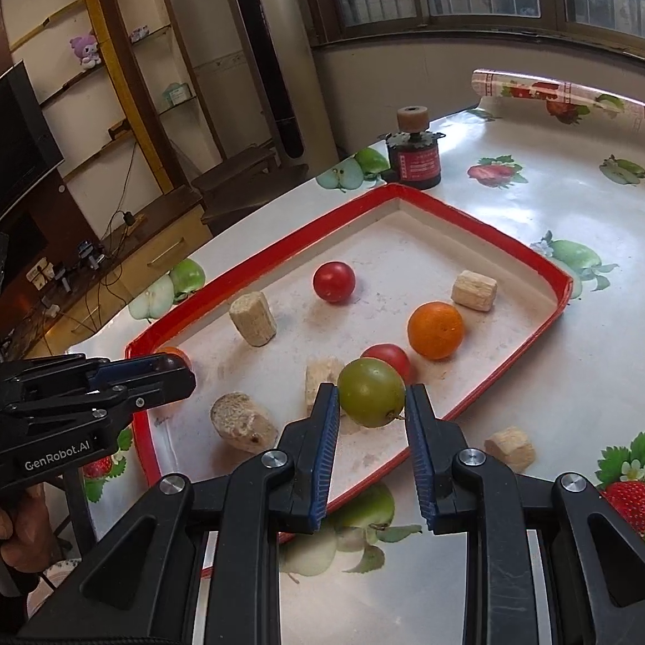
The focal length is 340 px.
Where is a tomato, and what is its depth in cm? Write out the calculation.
Pixel: (333, 280)
Edges: (324, 300), (343, 262)
Apparent size = √((343 − 324)² + (300 − 262)²) = 42 px
Physical size ≈ 3.1 cm
Depth = focal length × physical size / apparent size = 340 × 3.1 / 42 = 25.1 cm
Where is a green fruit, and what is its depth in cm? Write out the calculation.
Pixel: (371, 385)
Edges: (345, 366), (396, 417)
Apparent size = √((396 − 345)² + (417 − 366)²) = 72 px
Physical size ≈ 2.7 cm
Depth = focal length × physical size / apparent size = 340 × 2.7 / 72 = 12.8 cm
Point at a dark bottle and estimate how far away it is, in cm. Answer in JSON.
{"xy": [414, 157], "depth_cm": 33.7}
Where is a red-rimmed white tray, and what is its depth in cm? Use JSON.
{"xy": [404, 242], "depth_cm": 30.0}
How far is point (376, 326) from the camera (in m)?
0.24
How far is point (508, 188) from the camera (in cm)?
34.0
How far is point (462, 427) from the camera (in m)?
0.18
